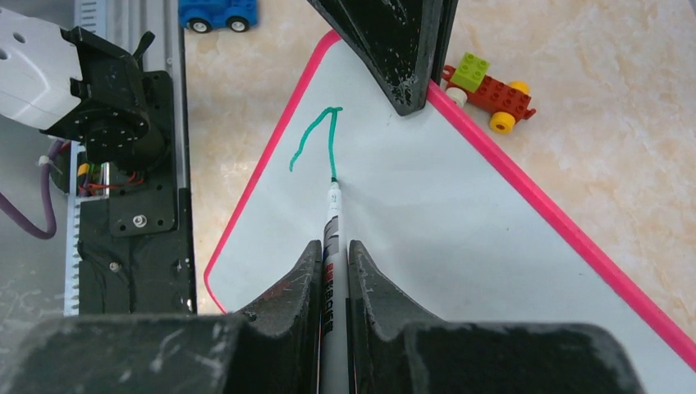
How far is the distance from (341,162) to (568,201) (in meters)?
0.353

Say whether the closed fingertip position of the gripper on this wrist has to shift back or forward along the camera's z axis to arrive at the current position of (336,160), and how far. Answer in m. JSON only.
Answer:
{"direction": "forward", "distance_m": 0.039}

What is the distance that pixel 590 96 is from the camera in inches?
17.89

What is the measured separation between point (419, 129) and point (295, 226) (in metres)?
0.113

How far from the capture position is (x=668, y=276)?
0.402 meters

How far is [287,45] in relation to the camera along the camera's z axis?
0.457m

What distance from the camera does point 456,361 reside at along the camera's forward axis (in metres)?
0.031

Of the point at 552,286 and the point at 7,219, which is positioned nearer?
the point at 552,286

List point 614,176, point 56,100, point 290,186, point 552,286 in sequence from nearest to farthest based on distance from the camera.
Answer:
point 552,286 < point 290,186 < point 56,100 < point 614,176

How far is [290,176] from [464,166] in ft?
0.354

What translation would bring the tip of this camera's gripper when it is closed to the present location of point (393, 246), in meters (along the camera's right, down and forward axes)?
(0.027, 0.004, 0.036)

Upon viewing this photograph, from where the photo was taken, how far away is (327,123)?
0.181 meters

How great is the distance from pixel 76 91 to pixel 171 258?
0.621 feet

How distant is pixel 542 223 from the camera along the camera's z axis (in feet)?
0.442

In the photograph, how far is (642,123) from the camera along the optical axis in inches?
17.66

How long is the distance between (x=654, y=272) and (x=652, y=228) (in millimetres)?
51

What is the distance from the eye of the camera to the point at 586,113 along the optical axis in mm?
448

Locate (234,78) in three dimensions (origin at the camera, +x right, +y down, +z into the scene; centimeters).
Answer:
(-14.3, -15.1, 44.2)

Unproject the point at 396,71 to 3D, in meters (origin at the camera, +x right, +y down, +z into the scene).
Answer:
(0.019, -0.051, 0.141)

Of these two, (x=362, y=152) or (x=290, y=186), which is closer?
(x=362, y=152)

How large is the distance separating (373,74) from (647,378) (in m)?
0.152

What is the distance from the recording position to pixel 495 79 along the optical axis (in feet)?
1.492

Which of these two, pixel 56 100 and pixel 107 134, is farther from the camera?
pixel 107 134

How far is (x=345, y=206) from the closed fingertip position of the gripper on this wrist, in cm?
4.8

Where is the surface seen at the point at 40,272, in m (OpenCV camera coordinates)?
(-0.325, 0.077, 0.370)

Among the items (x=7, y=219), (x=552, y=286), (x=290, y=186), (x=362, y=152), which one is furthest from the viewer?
(x=7, y=219)

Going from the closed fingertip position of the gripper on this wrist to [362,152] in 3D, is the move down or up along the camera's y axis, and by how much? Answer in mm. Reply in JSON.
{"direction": "up", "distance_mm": 44}
